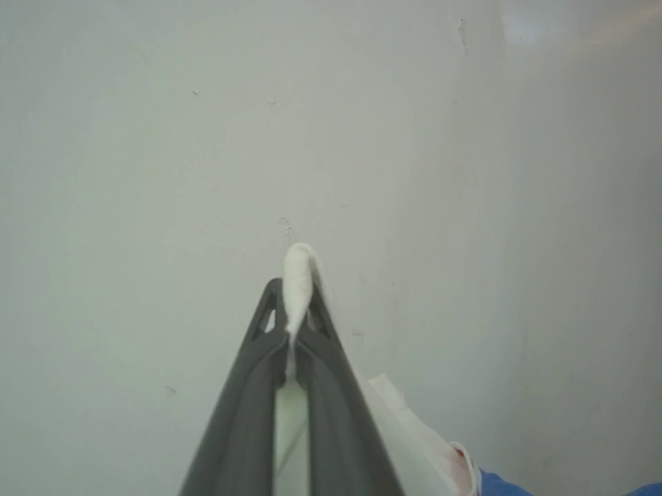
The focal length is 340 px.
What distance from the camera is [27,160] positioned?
21.7 centimetres

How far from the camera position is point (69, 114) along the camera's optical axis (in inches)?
9.08

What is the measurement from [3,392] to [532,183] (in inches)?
21.77

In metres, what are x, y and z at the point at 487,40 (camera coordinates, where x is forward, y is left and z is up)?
(0.427, -0.193, 0.259)

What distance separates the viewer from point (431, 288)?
38.7cm

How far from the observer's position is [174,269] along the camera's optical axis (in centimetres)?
23.0

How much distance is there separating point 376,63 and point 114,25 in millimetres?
239

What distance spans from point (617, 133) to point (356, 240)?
432 millimetres

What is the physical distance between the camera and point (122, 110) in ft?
0.799

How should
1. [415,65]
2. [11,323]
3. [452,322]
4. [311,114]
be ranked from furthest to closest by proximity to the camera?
[452,322], [415,65], [311,114], [11,323]

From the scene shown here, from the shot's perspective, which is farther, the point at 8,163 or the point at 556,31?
the point at 556,31

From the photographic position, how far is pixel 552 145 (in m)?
0.452

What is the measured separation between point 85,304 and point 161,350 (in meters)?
0.059

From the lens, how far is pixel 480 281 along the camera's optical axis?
0.425 meters

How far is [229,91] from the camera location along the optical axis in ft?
0.867

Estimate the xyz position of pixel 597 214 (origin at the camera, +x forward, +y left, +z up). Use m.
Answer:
(0.474, -0.353, 0.045)

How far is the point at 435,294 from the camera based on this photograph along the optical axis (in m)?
0.393

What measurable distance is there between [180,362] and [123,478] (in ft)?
0.371

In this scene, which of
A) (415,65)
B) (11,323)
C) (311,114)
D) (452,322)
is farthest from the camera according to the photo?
(452,322)

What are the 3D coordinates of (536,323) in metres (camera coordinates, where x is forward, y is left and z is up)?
(0.450, -0.257, -0.095)

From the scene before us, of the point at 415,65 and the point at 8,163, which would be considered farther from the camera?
the point at 415,65

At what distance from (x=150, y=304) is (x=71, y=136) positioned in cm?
13.6

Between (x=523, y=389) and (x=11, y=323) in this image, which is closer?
(x=11, y=323)
